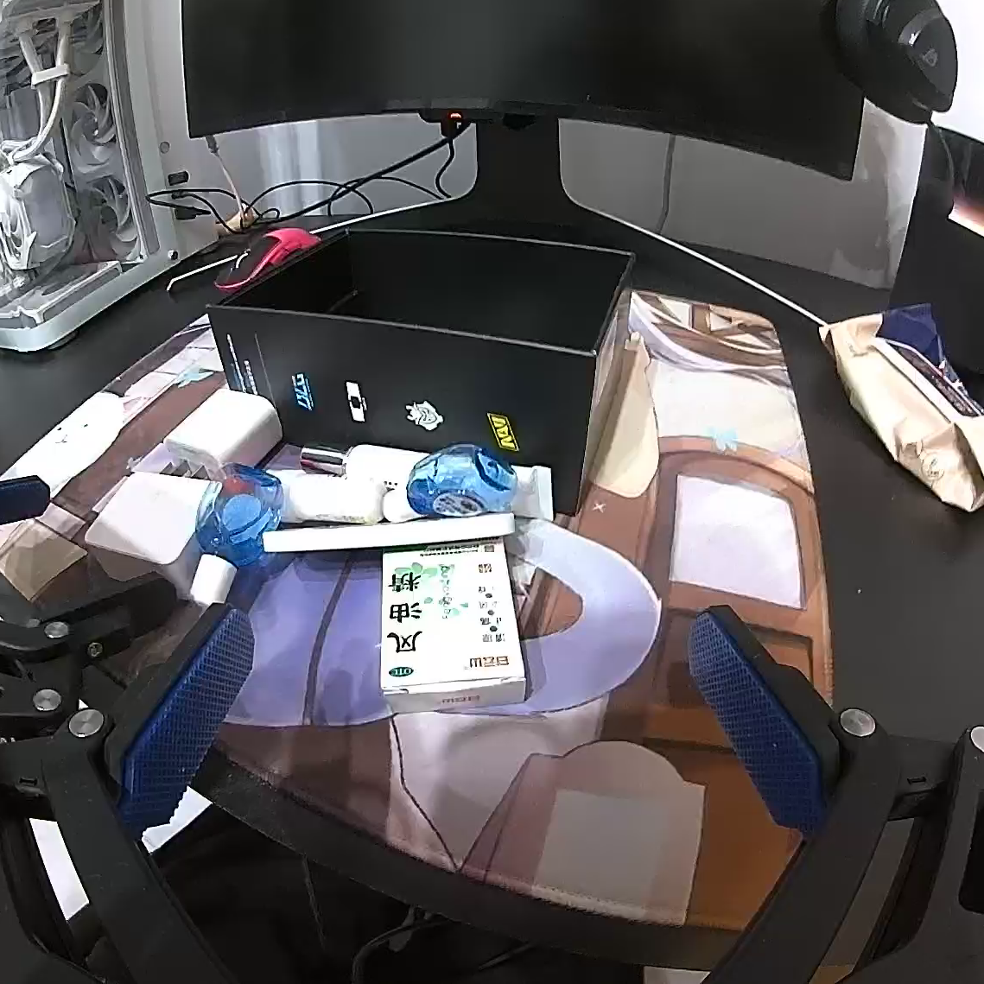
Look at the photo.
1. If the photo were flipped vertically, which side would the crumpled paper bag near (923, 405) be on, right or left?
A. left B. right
B
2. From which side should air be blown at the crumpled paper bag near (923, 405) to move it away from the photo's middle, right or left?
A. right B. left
B
